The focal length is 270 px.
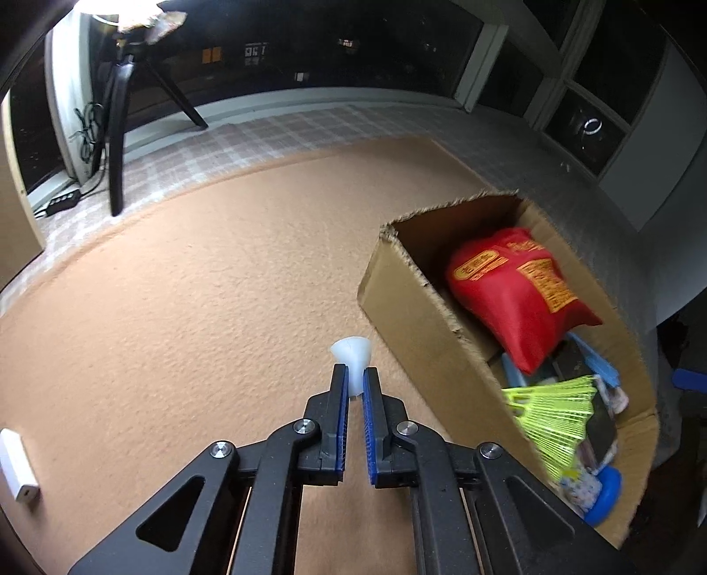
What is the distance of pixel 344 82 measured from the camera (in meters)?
0.43

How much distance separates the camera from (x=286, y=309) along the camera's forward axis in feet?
0.58

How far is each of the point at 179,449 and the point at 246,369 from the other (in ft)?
0.22

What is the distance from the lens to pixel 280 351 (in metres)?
0.16

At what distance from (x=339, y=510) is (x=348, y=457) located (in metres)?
0.03

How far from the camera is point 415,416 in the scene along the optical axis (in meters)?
0.16

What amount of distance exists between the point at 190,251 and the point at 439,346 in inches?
7.51

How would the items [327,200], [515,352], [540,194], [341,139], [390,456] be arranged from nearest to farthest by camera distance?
[390,456] → [515,352] → [327,200] → [341,139] → [540,194]

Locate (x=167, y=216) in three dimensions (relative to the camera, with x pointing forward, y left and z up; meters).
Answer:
(0.199, 0.172, 0.077)

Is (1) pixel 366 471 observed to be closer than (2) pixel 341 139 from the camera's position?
Yes

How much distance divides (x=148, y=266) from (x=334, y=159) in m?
0.23

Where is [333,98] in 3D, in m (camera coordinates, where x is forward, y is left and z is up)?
(0.425, 0.038, 0.395)

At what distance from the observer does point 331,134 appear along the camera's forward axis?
33.6cm

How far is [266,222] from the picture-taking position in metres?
0.22

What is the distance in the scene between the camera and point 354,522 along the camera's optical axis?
0.12 metres

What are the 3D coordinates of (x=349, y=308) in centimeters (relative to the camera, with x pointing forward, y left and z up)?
(18.8, 0.3, -0.6)

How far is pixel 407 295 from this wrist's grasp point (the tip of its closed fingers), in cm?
4.6

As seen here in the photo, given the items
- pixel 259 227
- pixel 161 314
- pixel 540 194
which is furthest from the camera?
pixel 540 194

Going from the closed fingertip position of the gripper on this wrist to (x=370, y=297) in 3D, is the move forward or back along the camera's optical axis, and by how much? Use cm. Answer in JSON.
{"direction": "forward", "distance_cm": 4.1}

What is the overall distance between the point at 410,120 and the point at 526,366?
0.51 metres

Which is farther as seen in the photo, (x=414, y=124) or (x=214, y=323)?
(x=414, y=124)

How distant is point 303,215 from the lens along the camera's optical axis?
0.23 m

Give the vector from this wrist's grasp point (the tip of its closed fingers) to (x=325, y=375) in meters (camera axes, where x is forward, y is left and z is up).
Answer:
(0.030, 0.017, -0.011)

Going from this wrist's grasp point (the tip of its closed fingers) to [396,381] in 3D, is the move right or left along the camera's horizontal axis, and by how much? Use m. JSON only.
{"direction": "right", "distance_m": 0.028}

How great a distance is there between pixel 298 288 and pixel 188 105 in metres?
0.34

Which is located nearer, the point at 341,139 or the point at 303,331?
the point at 303,331

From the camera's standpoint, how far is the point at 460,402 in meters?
0.13
